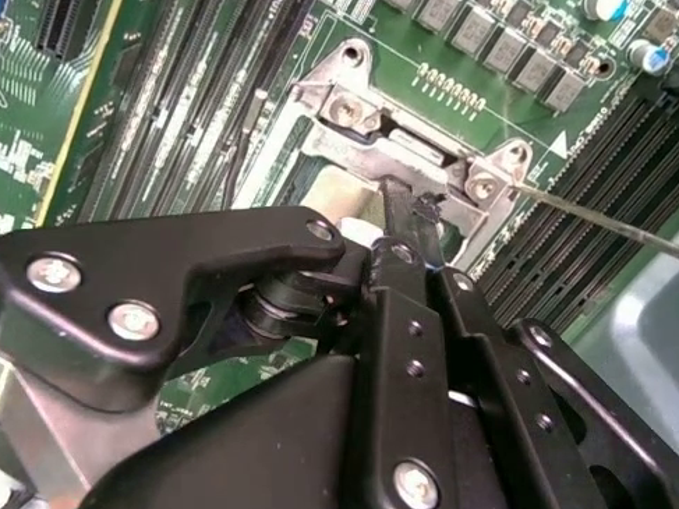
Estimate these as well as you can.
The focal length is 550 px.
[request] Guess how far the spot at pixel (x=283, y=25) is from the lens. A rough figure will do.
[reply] approximately 6 in
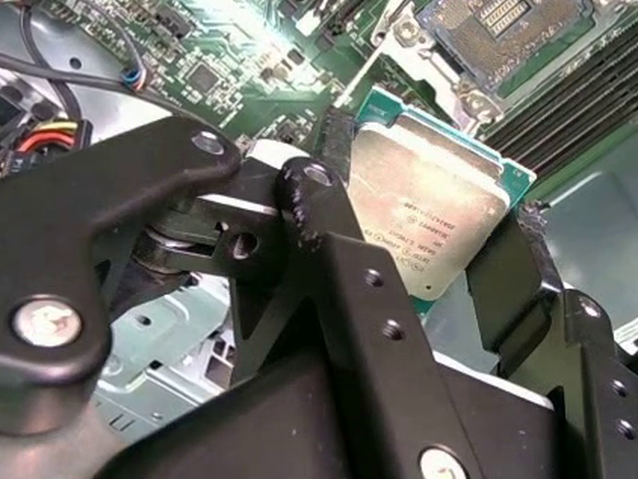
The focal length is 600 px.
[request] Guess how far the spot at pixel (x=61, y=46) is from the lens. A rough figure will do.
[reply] approximately 12 in
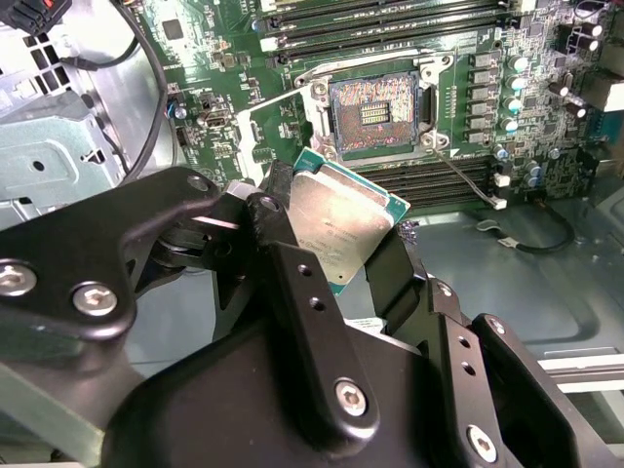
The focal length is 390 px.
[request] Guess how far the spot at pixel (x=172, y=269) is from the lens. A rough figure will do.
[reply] approximately 4 in
